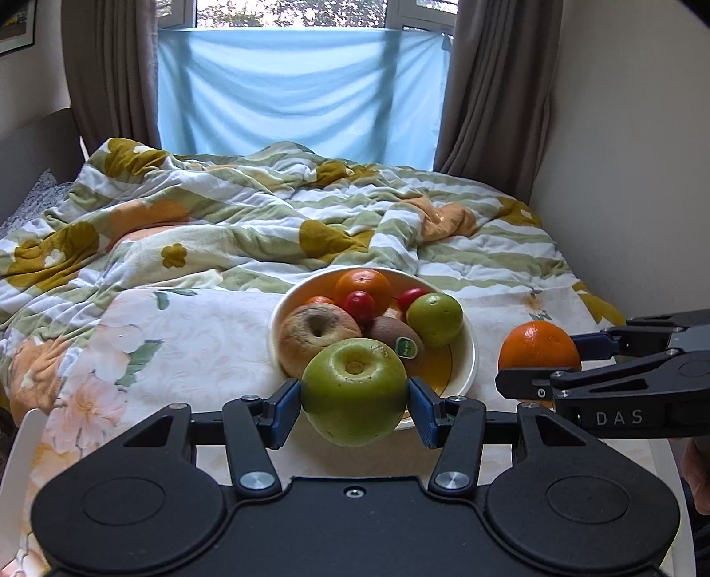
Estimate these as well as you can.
Hey, how wide's the large green apple?
Answer:
roughly 4.7cm
If I'm looking through this camera, how far away is the light blue sheet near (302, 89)?
Answer:
roughly 119.3cm
Tell me the distance from the camera to the large green apple.
Answer:
roughly 12.9cm
How far is the large green apple near (355, 391) located from the light blue sheet?
Answer:
roughly 147.1cm
camera to the flat floral cloth distance pls
Answer:
roughly 31.4cm
